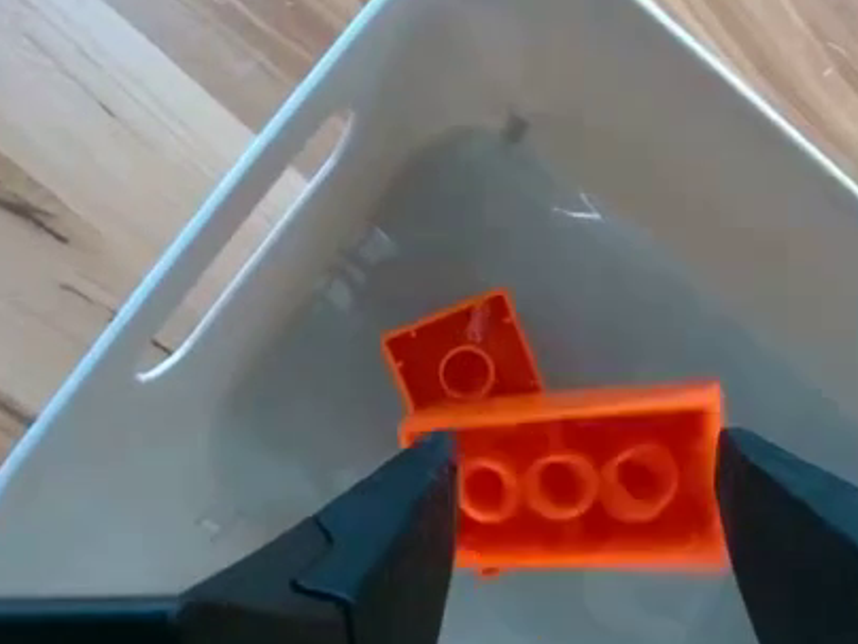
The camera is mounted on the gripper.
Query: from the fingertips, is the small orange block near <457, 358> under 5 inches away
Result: yes
